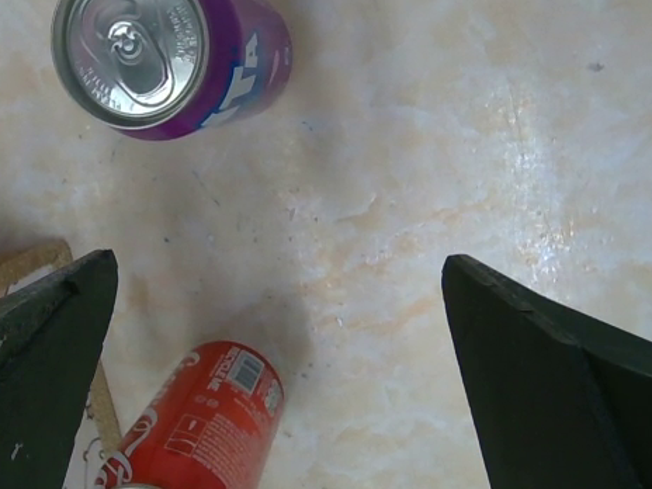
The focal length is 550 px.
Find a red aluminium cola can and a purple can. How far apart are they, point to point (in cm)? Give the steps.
Red aluminium cola can: pixel (191, 457), depth ≈ 21.9 cm
Purple can: pixel (167, 52), depth ≈ 17.4 cm
Gap across the image ≈ 15.1 cm
Depth gap = 21.9 - 17.4 = 4.5 cm
Distance = √(gap across the image² + depth gap²) = √(15.1² + 4.5²) = 15.8 cm
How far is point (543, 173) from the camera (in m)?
0.268
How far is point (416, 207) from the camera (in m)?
0.283
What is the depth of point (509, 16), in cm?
25.7
